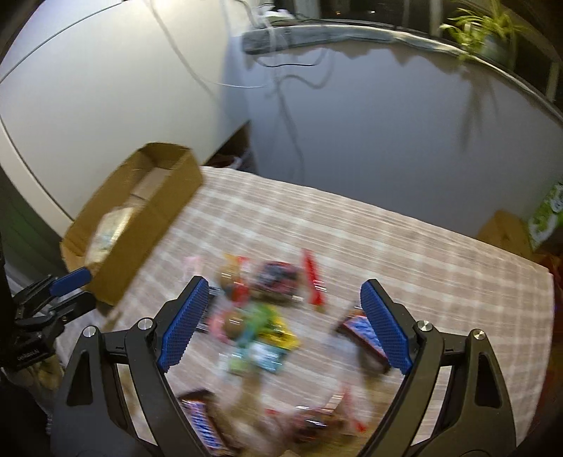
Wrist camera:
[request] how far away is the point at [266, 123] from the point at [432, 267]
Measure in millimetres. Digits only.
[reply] 686
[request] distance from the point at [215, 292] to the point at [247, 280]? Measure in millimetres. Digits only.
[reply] 41
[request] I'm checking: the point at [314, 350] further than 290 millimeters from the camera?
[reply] no
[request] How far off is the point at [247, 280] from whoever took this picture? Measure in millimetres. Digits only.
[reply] 212
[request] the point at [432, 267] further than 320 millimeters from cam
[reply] no
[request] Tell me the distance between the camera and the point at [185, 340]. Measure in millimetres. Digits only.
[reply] 75
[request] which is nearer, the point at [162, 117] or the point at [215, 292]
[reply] point at [215, 292]
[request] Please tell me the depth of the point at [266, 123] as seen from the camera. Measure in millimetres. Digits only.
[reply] 708
